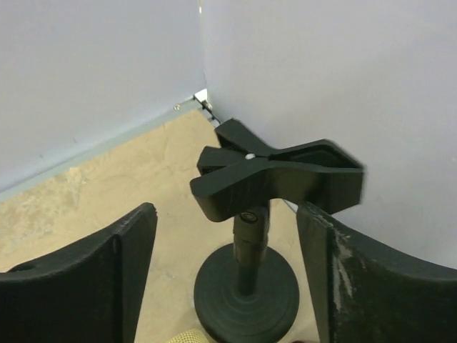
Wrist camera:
From where this photo was taken, how far away is the black clip stand at (252,173)? Measure in cm. A rough figure will do. Format: JSON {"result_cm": 14}
To grab the black clip stand at (252,173), do I steer left or right? Format: JSON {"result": "right"}
